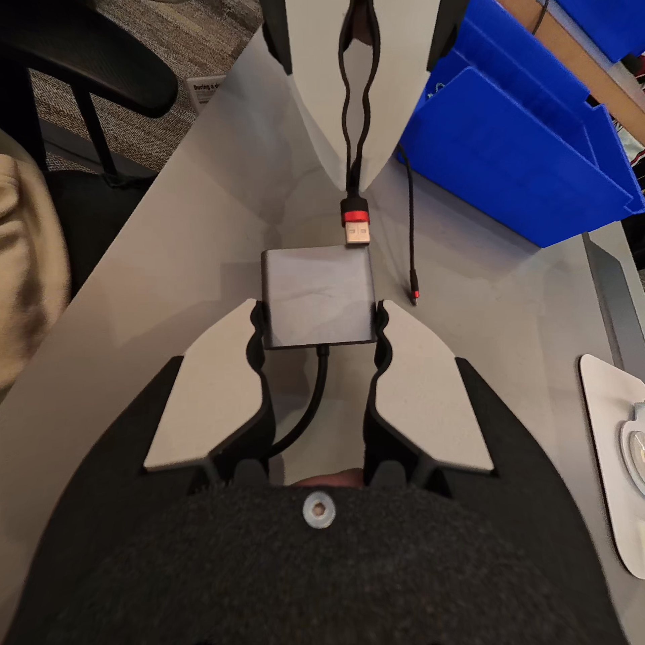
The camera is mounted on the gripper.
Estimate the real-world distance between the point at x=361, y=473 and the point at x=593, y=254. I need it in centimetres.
60.9 cm

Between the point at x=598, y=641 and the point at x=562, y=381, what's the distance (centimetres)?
36.6 cm

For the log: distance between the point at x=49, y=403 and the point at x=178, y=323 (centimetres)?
6.9 cm

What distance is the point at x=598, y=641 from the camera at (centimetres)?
3.9 cm

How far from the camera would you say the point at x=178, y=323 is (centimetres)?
16.8 cm

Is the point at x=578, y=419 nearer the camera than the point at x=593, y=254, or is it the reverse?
the point at x=578, y=419

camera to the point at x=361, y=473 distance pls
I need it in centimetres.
10.9 cm

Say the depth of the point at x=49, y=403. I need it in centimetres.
13.3 cm

